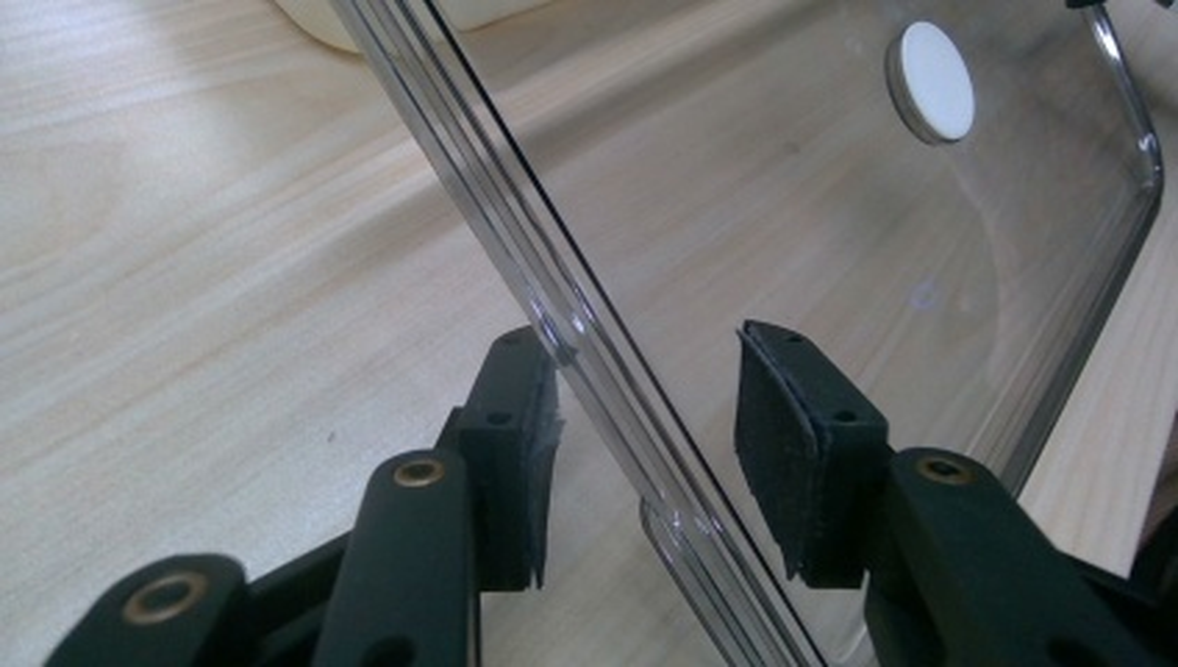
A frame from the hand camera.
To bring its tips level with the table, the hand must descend 3.6 centimetres.
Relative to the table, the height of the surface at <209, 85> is 0.0 centimetres.
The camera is 13.4 centimetres above the table.
